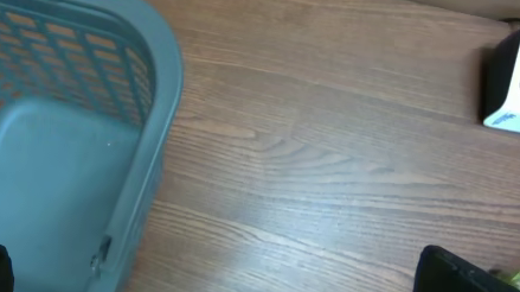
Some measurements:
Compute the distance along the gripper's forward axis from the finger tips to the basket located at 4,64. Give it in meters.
Approx. 0.341 m.
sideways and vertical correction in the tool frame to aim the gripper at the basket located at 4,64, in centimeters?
Move the gripper 22.5 cm to the left and 4.9 cm down.
